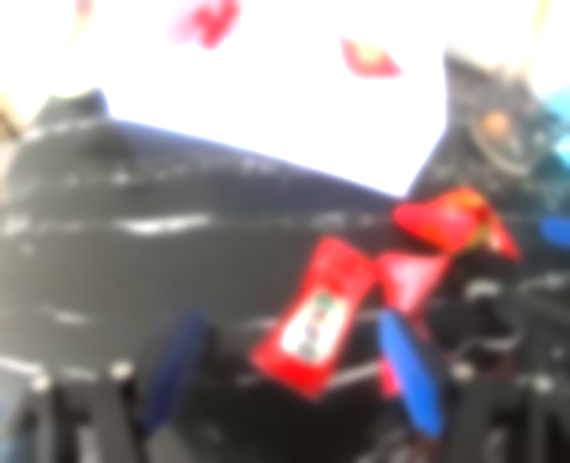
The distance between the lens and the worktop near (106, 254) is 14.8 cm.
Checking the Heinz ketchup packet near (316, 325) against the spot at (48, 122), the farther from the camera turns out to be the spot at (48, 122).
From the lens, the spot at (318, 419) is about 11.8 cm away.
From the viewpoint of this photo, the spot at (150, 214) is 16.1 cm away.
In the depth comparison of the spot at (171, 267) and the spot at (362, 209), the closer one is the spot at (171, 267).
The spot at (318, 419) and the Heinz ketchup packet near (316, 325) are 4.5 cm apart.
